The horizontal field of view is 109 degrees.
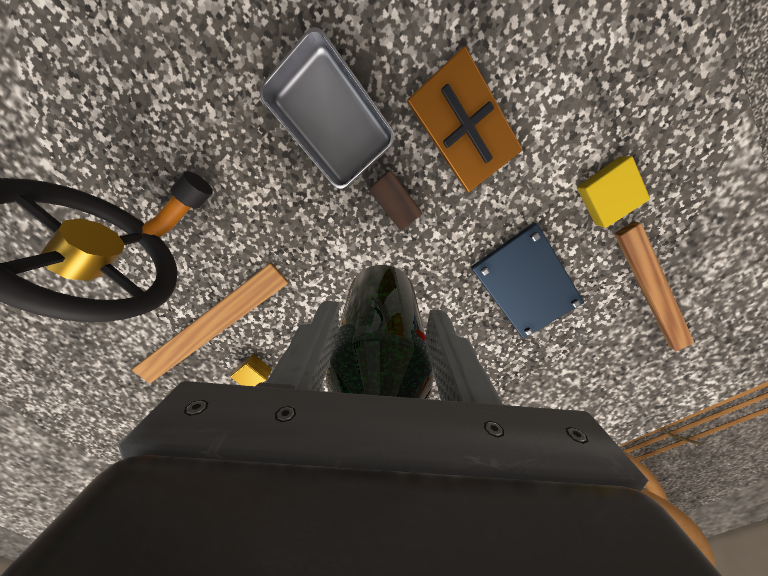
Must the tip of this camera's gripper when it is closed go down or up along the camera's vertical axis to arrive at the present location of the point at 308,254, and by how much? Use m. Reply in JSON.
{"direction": "up", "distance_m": 0.056}

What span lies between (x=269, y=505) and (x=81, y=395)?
55.1cm

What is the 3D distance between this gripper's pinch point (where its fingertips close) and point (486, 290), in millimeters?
202

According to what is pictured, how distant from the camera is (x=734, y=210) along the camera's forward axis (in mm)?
286

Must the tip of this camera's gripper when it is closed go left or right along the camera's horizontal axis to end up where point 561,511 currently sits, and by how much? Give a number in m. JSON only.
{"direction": "right", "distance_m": 0.033}

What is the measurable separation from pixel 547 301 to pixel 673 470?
232.3 cm

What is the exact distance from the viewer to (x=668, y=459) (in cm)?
162.3

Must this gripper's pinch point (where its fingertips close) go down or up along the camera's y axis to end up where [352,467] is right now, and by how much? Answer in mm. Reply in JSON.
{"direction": "down", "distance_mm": 18}

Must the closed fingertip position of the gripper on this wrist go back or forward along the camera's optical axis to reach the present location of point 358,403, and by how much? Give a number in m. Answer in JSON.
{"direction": "back", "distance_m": 0.092}

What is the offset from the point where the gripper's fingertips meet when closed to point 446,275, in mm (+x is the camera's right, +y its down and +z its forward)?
(72, -33, 154)

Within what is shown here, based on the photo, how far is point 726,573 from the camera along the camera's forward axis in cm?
181.0

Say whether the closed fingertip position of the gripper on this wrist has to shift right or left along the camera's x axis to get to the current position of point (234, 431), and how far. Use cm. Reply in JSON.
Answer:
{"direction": "left", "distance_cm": 3.2}

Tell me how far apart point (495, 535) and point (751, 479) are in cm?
300.1

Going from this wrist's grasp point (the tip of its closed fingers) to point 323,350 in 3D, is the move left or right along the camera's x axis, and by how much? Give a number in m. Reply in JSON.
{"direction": "left", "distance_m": 0.025}

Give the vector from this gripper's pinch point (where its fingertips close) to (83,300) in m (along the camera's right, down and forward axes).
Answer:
(-0.198, -0.011, 0.019)

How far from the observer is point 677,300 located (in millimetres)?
328

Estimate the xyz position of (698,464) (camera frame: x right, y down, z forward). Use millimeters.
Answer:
(1869, 1049, 1640)

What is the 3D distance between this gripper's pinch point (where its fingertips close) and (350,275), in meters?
0.163

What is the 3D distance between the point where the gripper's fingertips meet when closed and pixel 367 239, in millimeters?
156

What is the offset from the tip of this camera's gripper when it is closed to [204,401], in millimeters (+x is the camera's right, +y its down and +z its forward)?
(-43, 8, -96)
